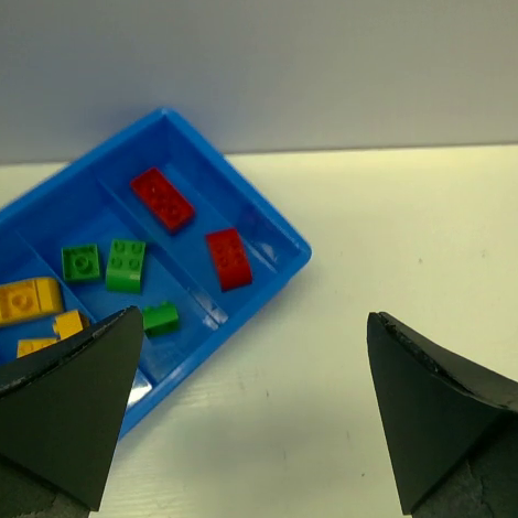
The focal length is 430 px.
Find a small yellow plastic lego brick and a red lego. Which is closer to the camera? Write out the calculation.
Small yellow plastic lego brick: at (25, 300), depth ≈ 37.8 cm
Red lego: at (151, 186), depth ≈ 43.6 cm
Depths: 37.8 < 43.6
Closer: small yellow plastic lego brick
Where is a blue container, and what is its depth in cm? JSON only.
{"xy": [87, 204], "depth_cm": 41.1}
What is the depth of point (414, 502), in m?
0.103
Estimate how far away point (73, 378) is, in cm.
9.9
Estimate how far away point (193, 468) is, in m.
0.381
